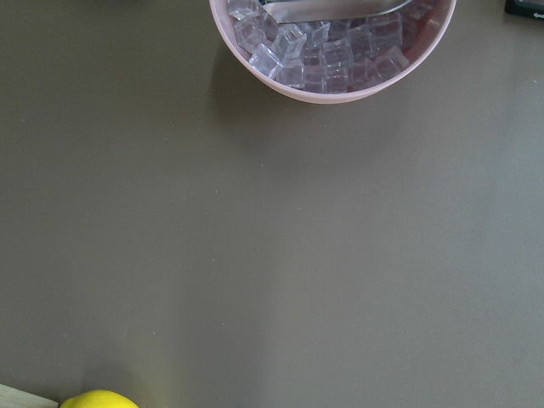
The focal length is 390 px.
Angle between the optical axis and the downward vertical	5 deg
